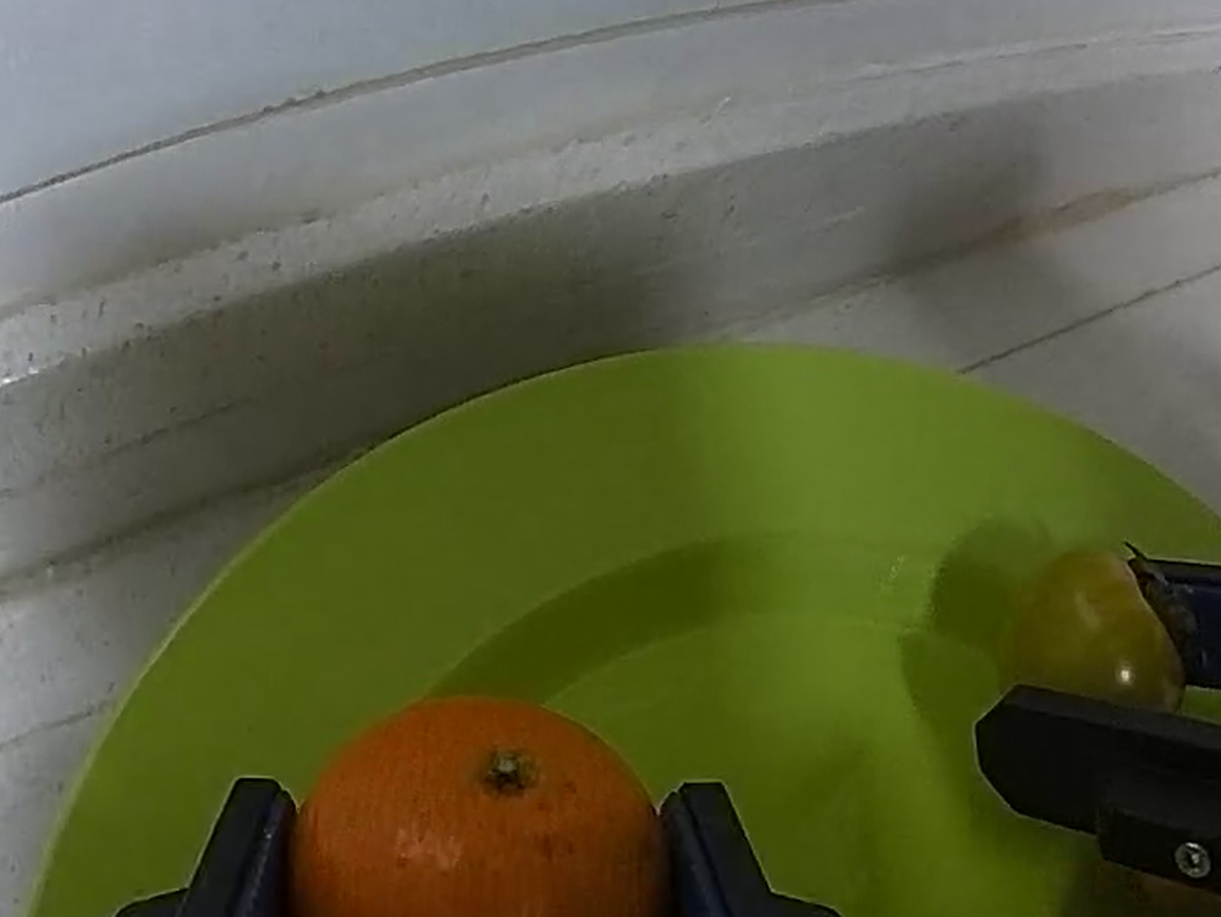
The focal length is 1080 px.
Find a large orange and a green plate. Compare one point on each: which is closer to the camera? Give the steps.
Large orange: pixel (474, 852), depth: about 9.7 cm
Green plate: pixel (757, 567), depth: about 16.5 cm
Compare the depths: 9.7 < 16.5
Closer to the camera: large orange
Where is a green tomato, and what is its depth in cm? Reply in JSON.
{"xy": [1081, 630], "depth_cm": 12.8}
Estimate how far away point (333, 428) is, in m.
0.18
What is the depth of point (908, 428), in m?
0.17
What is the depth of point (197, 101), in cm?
13.6
